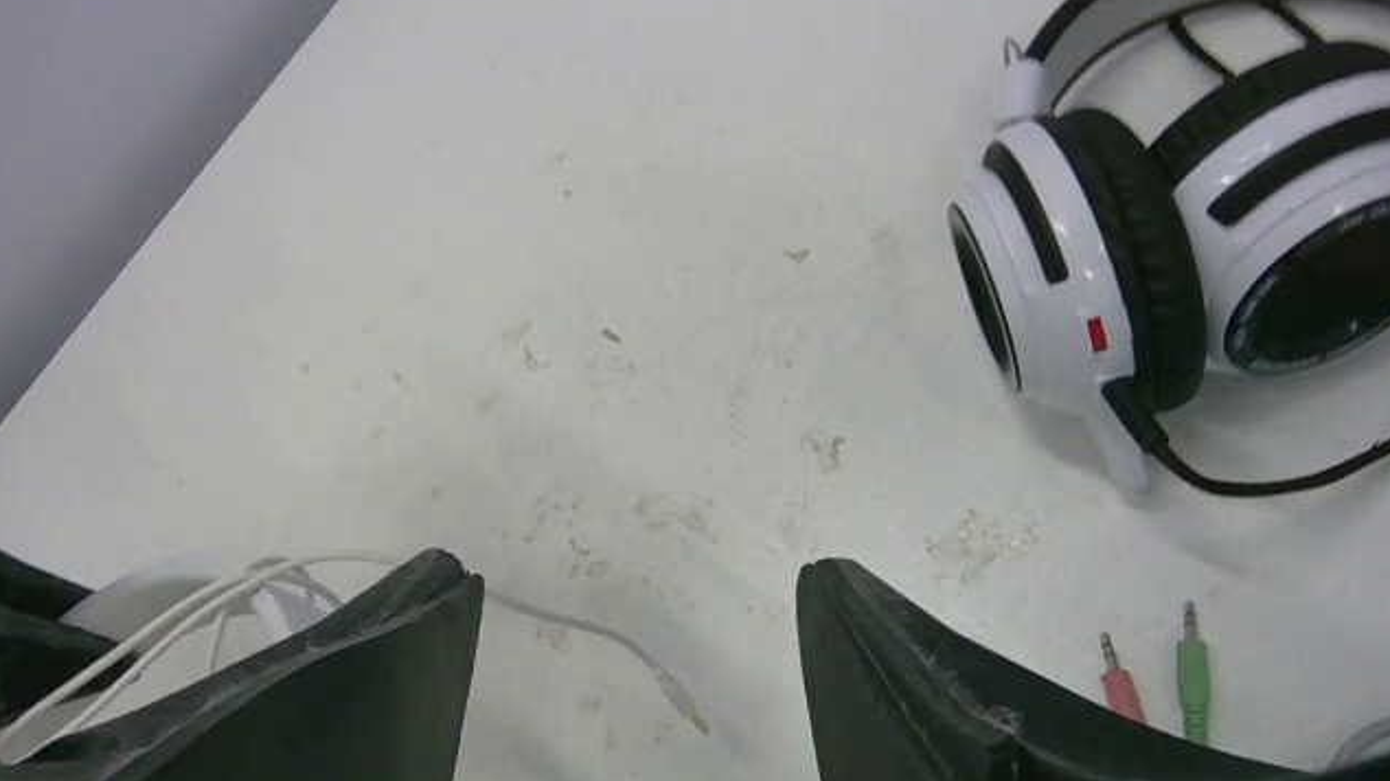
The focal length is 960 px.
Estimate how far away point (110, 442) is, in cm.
58.2
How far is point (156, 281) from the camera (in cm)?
63.0
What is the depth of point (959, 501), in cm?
34.4
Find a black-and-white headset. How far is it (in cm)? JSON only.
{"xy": [1231, 246], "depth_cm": 25.5}
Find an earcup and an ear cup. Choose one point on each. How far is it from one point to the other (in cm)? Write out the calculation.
Earcup: pixel (1121, 176), depth ≈ 25.9 cm
Ear cup: pixel (1320, 62), depth ≈ 25.1 cm
Difference across the image ≈ 5.8 cm
Depth difference = 25.9 − 25.1 = 0.8 cm
Distance = √(difference across the image² + depth difference²) = √(5.8² + 0.8²) = 5.9 cm
